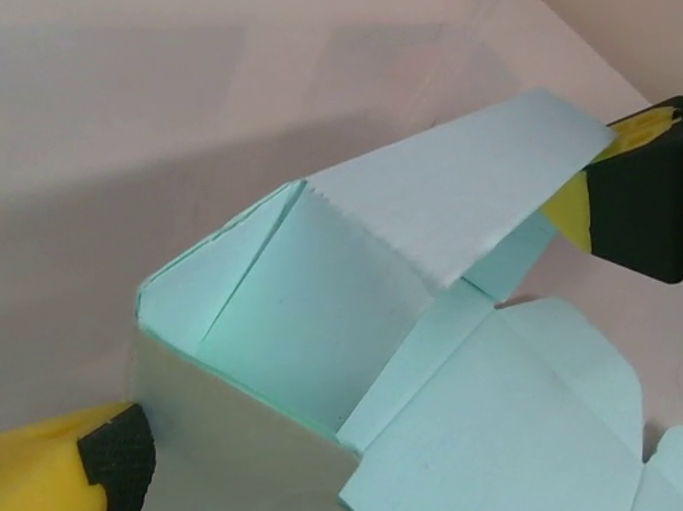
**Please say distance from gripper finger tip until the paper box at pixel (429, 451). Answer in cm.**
12.5 cm

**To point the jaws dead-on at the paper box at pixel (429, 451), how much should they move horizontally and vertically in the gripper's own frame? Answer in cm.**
0.3 cm right / 9.5 cm down

